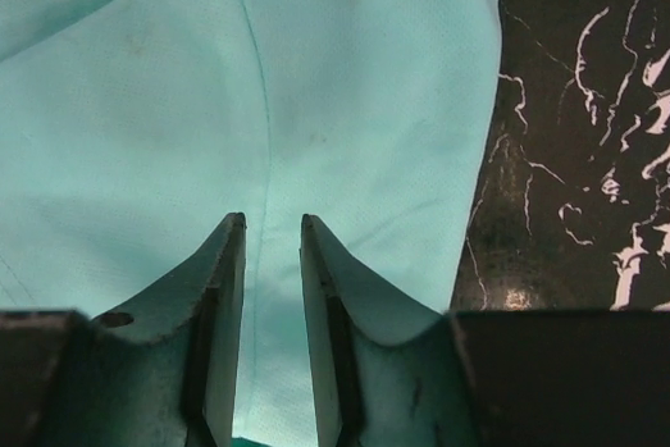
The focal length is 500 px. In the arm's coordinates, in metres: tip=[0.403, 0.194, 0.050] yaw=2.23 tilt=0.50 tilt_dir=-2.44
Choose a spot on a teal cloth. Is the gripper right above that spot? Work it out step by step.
Teal cloth: at (76, 99)
Going straight down, the gripper lands at: (273, 179)
Gap right in the image: about -0.067 m
Gap up in the image: about 0.031 m
Image right, in the arm's axes = (cos(yaw), sin(yaw)) = (cos(2.23), sin(2.23)) = (-0.612, 0.790)
Image up, in the arm's axes = (-sin(yaw), cos(yaw)) = (-0.790, -0.612)
Move = gap right * image right + gap up * image up = -0.067 * (-0.612, 0.790) + 0.031 * (-0.790, -0.612) = (0.017, -0.072) m
New position = tip + move = (0.403, 0.194) + (0.017, -0.072) = (0.420, 0.122) m
Distance to move = sqrt(0.017^2 + (-0.072)^2) = 0.074 m
Lined up (within 0.02 m)? 0.074 >= 0.02, so no
